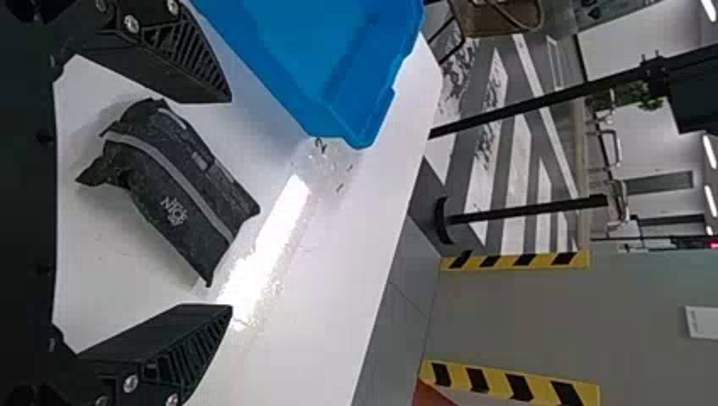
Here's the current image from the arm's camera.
Question: Quick sanity check: the spot at (x=647, y=43) more than 10 m out from the camera?
Answer: no

Question: Please report the distance between the lens and the spot at (x=204, y=298). Report lengths in meters.
Answer: 0.30

Question: How far does the spot at (x=647, y=43) sit from the spot at (x=515, y=48) in meters?
Answer: 3.00

Question: In terms of depth, which comes first from the camera: the spot at (x=148, y=129) or the spot at (x=415, y=351)?
Answer: spot at (x=148, y=129)

